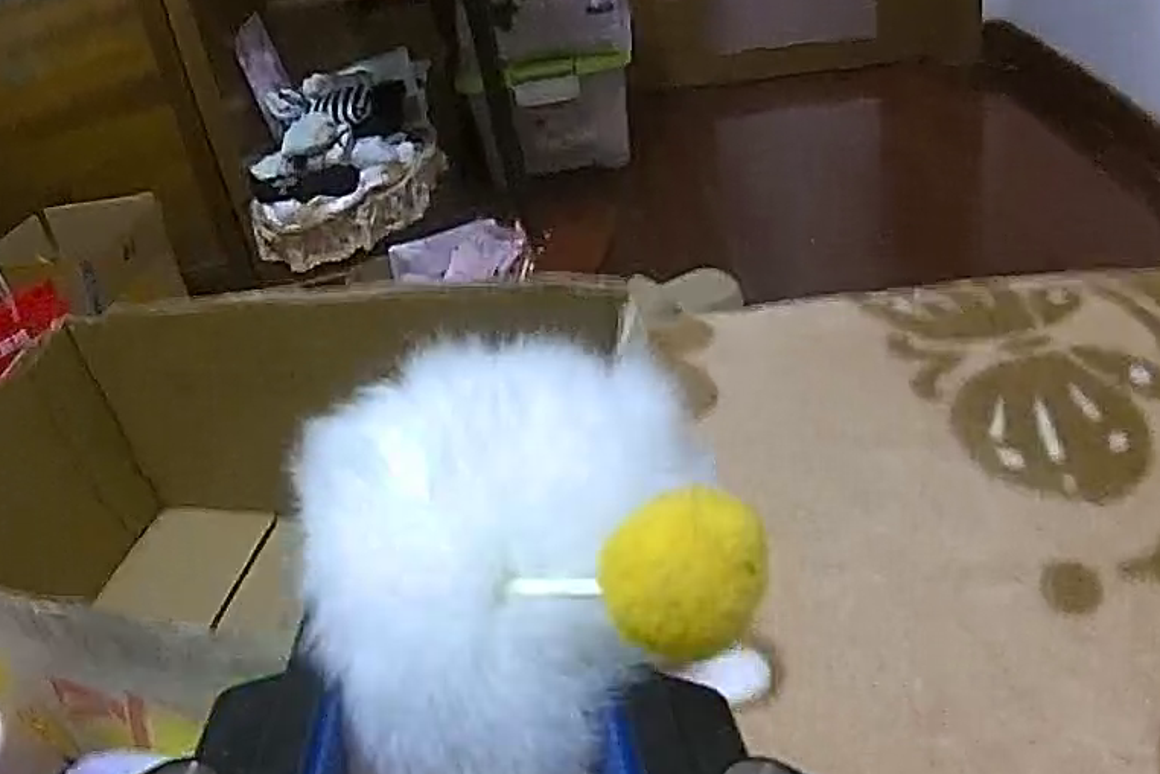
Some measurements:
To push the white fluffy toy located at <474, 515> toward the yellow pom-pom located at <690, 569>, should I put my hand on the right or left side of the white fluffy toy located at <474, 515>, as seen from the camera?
left
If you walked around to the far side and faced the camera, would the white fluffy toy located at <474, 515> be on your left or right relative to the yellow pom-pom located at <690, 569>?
right
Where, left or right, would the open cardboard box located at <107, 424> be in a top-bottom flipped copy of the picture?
left
